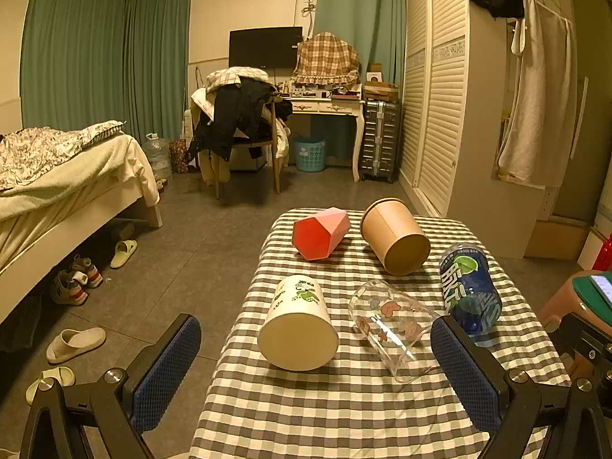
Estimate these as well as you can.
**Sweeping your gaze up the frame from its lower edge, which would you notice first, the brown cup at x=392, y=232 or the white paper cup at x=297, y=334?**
The white paper cup

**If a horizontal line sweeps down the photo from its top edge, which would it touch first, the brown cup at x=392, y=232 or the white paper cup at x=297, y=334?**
The brown cup

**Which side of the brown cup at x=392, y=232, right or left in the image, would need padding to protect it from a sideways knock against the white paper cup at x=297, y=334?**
Left

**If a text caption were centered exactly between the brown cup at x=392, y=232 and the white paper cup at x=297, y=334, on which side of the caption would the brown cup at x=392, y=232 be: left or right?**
Right

